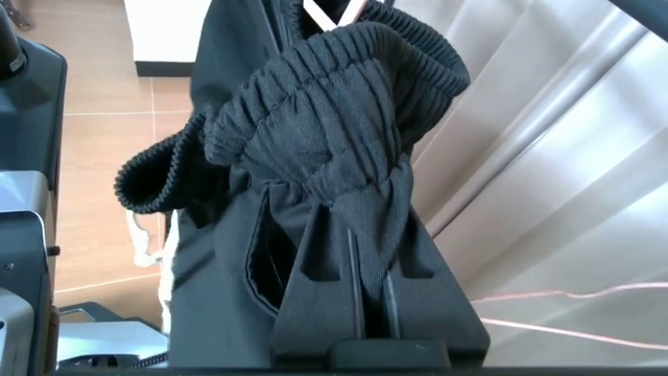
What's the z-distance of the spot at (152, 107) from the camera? 63.6 in.
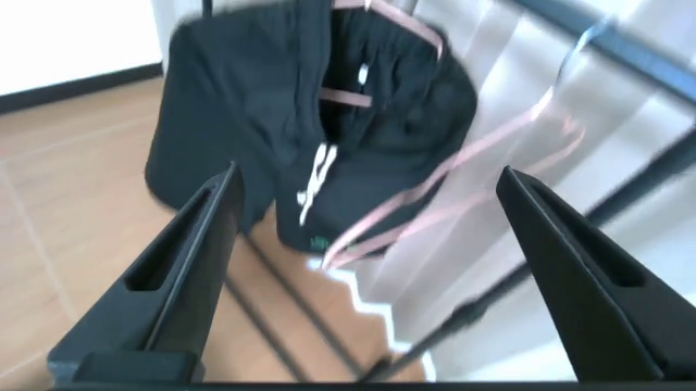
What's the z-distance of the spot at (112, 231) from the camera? 51.1 in.
